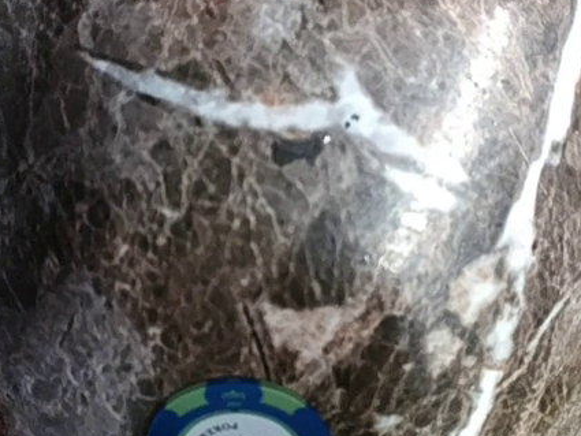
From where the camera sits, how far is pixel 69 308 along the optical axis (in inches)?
3.26

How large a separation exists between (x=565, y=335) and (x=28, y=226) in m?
0.12

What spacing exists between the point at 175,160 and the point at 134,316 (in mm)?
31

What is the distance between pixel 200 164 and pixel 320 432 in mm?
58

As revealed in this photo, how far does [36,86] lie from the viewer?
73 mm

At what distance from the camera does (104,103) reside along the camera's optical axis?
0.07m

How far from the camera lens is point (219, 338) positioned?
0.282 ft

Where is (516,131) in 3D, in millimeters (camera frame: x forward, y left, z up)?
(81, -42, 16)

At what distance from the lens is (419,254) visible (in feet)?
0.28

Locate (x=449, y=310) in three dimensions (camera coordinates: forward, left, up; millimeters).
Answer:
(88, -31, -18)

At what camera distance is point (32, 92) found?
0.07m

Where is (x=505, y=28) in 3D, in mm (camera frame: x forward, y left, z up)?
(76, -40, 35)

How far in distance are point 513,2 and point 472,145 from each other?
2.9 cm

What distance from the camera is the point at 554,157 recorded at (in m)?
0.08

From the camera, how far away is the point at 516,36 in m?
0.08

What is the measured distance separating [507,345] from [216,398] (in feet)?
0.20

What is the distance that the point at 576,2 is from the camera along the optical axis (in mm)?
75

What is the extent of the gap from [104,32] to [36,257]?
0.144 ft
